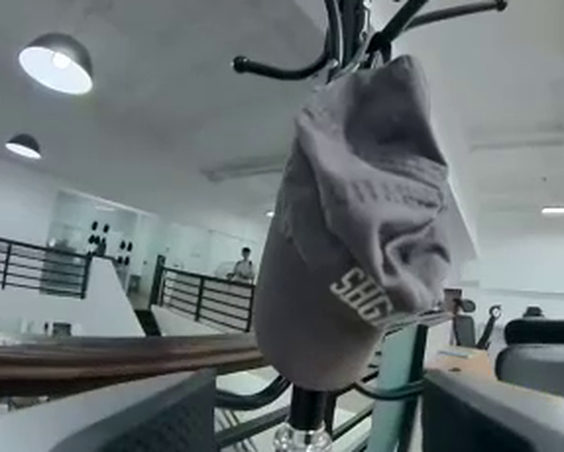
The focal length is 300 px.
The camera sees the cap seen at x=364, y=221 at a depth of 12.0 cm.
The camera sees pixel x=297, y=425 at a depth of 23.1 cm.
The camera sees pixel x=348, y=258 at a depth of 12.6 cm.
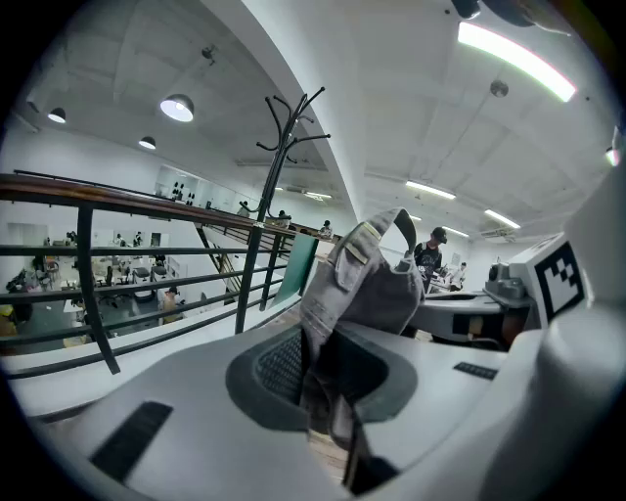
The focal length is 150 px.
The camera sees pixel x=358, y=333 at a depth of 8.2 cm.
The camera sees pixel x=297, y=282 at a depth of 200.7 cm.
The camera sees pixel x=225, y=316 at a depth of 102.4 cm.
